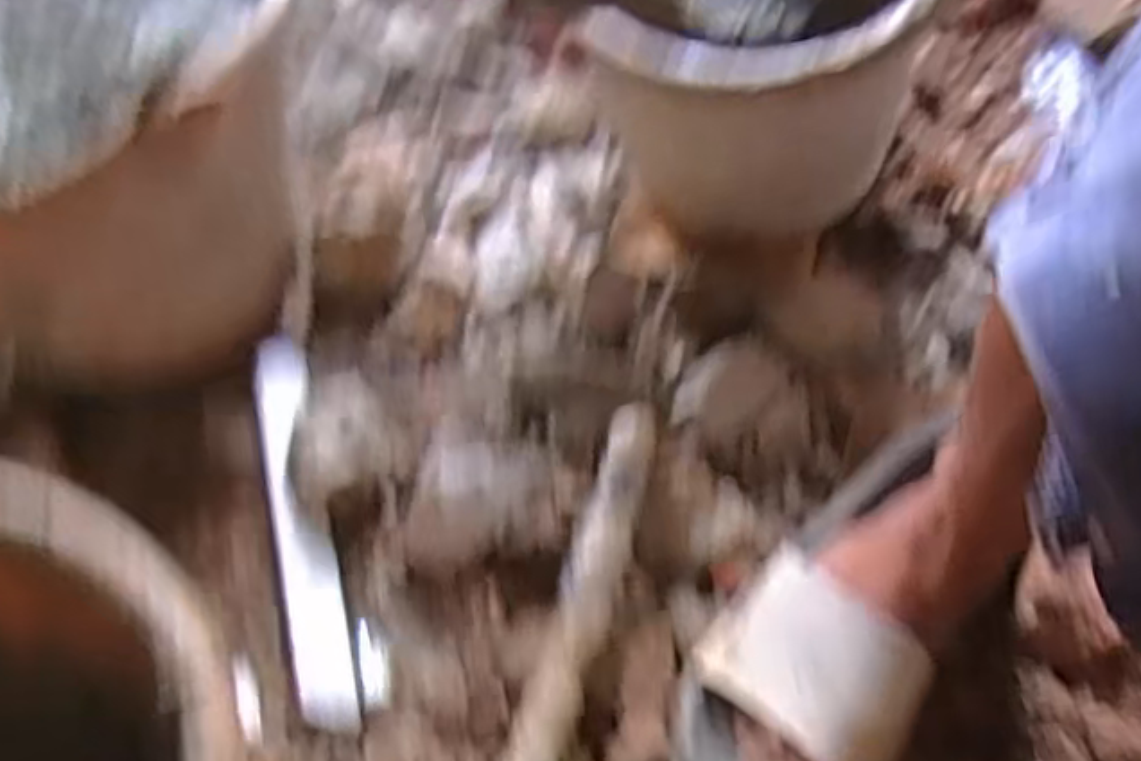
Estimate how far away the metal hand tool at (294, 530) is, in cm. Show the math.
Edges: (276, 334), (337, 730)
Physical size parallel to the image plane: about 22.7 cm
Apparent size = sqrt((337 - 276)^2 + (730 - 334)^2) = 401 px
Focal length: about 1060 px
Depth = focal length * physical size / apparent size = 1060 * 22.7 / 401 = 60.0 cm
